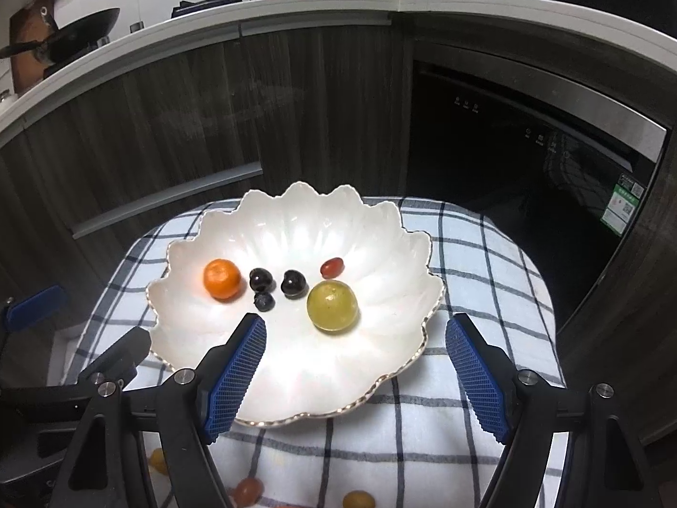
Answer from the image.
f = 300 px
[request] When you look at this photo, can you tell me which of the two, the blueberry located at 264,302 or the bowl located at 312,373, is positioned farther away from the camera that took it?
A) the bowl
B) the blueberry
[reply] B
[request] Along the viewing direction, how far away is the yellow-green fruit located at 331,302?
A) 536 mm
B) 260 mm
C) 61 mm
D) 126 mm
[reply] B
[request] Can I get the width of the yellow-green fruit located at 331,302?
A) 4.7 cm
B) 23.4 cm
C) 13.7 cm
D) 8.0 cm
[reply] A
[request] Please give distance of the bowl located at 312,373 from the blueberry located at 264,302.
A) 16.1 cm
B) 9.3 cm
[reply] B
